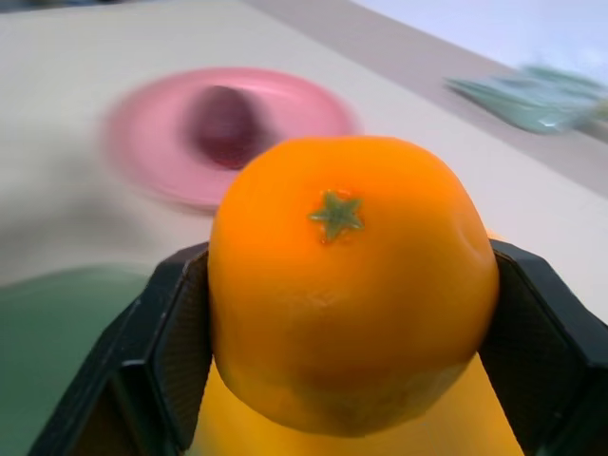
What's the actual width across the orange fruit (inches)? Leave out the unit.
2.2

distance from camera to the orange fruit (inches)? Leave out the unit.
2.6

